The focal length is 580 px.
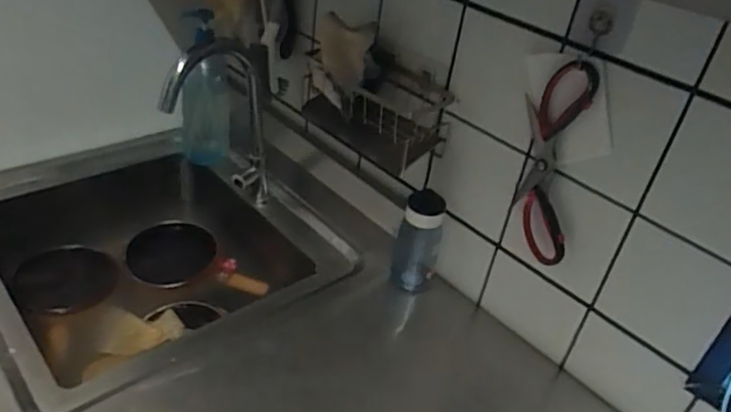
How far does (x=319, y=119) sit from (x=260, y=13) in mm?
255

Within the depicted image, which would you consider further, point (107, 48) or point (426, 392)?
point (107, 48)

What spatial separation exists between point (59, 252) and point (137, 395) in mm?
497

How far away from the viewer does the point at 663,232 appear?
0.65m

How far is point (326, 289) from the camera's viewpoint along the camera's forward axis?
36.16 inches

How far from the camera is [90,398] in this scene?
71.8 cm

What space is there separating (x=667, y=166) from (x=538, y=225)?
0.568 feet

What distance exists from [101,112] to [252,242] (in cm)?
41.5

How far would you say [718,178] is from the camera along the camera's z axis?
1.966 ft

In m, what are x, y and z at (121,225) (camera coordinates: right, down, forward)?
(-0.477, 0.038, 1.138)

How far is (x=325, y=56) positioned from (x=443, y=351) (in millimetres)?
492

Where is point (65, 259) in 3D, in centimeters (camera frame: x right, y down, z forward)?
(-55.8, 9.9, 108.3)

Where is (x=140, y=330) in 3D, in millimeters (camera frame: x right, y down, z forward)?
(-374, 207, 967)

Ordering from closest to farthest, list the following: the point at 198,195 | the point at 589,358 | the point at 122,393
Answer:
the point at 122,393, the point at 589,358, the point at 198,195

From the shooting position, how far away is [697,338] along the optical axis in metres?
0.66

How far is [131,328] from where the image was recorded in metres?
0.97

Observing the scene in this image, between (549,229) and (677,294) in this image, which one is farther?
(549,229)

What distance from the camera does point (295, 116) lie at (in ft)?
3.57

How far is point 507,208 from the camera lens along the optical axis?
0.82 metres

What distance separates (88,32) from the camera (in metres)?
1.15

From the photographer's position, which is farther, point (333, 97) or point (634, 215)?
point (333, 97)

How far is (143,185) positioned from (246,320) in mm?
479

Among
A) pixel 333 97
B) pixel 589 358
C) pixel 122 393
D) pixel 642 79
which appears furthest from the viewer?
pixel 333 97
